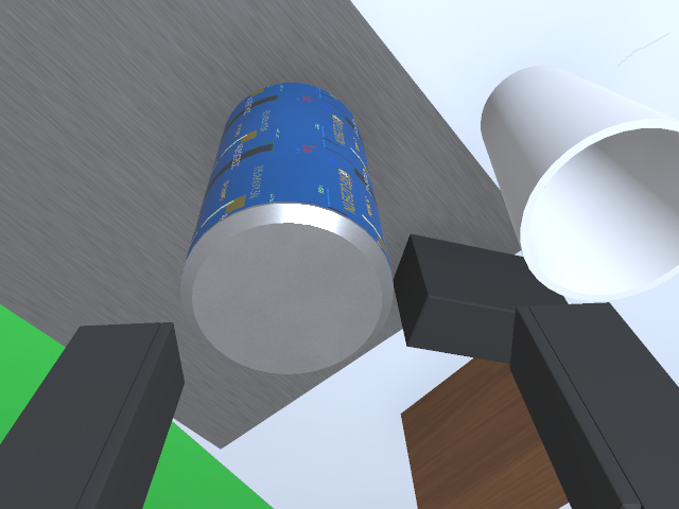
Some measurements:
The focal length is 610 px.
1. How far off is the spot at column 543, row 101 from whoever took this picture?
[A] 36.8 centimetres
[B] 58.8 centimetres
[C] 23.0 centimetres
C
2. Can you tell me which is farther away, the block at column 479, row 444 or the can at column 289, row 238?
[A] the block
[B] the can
A
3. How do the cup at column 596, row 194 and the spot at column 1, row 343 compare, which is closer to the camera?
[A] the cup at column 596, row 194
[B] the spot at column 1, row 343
A
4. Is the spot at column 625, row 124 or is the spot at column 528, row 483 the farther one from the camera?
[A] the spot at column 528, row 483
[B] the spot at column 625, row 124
A
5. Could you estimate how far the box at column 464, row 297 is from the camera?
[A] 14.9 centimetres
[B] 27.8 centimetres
B
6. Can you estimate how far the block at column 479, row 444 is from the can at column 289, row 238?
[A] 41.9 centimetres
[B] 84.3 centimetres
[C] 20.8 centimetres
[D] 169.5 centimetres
C
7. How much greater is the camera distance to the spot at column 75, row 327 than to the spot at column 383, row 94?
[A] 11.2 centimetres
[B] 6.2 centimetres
B
